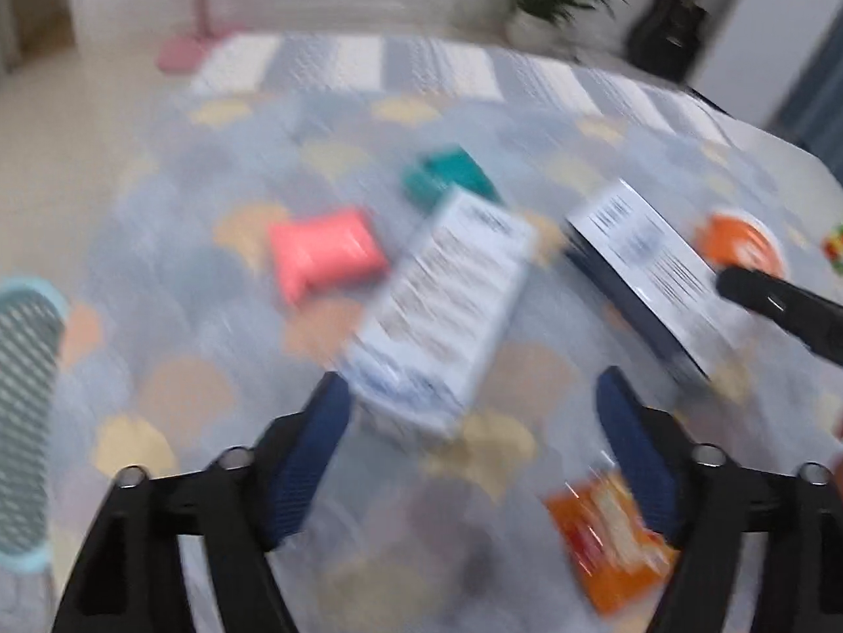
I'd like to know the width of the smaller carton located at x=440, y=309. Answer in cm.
5.4 cm.
